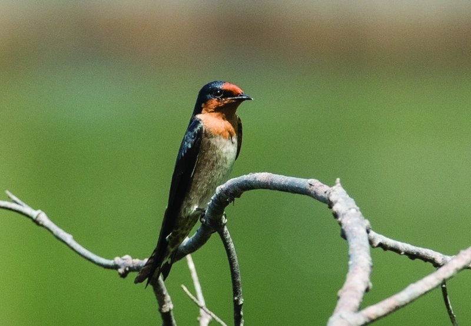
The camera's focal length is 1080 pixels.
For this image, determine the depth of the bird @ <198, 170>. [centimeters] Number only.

63.4

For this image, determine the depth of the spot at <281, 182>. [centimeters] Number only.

42.9

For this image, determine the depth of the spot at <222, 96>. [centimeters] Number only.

64.6

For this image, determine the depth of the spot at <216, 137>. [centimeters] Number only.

63.1

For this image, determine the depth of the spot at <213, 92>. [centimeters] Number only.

65.0

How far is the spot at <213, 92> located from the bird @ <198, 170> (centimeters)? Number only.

5.1

